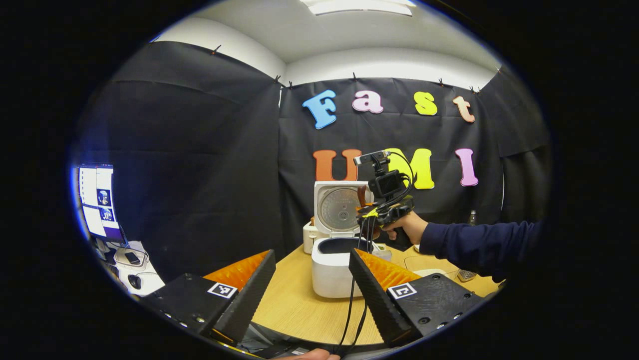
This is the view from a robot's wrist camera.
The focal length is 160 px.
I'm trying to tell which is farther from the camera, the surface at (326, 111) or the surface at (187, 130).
The surface at (326, 111).
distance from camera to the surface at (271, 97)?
102.9 cm.
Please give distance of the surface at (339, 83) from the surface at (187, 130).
115.1 cm.
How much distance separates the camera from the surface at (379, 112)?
98.6 cm.
